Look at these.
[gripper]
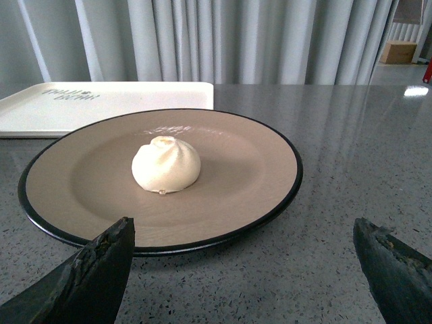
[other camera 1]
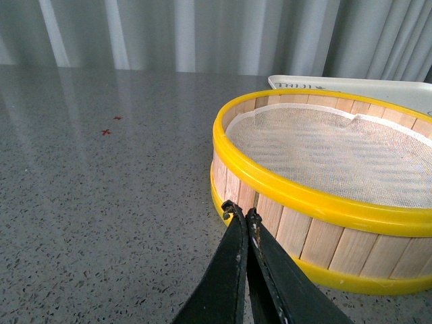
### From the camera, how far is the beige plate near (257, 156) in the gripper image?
Roughly 26.0cm from the viewpoint.

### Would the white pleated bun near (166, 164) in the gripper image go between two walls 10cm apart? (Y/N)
Y

